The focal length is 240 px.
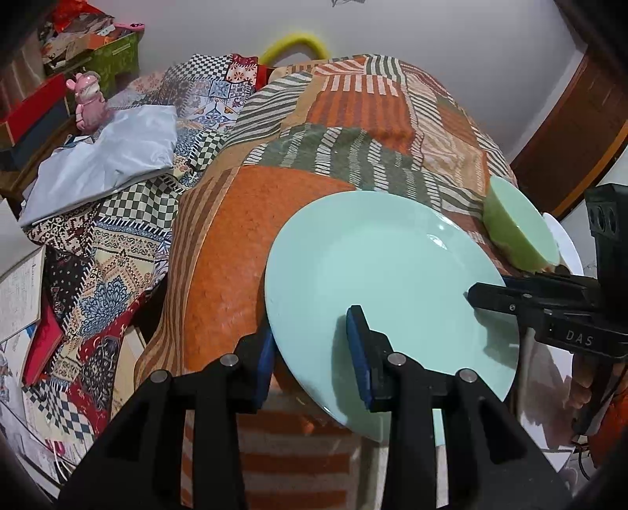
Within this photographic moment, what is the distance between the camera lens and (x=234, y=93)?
2.012 ft

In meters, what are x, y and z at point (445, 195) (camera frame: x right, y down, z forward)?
(0.158, -0.070, 0.255)

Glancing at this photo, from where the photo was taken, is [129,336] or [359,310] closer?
[359,310]

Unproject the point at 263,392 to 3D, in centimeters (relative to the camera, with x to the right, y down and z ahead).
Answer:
(-1.8, 4.9, 7.4)

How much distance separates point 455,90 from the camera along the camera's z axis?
1.199 m

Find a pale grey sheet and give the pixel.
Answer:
[106,163]

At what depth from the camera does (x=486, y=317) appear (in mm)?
142

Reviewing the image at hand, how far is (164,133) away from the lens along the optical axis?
1.283 feet

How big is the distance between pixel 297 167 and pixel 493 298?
0.202m

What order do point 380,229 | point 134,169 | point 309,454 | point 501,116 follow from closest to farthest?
point 309,454
point 380,229
point 134,169
point 501,116

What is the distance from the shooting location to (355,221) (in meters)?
0.167

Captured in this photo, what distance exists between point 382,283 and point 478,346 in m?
0.084

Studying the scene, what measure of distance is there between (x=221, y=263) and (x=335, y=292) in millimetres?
75

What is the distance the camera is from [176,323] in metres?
0.160

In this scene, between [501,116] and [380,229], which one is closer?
[380,229]

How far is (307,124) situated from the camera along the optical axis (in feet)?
0.922

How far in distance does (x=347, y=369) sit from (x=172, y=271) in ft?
0.575

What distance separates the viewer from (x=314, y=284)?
133mm
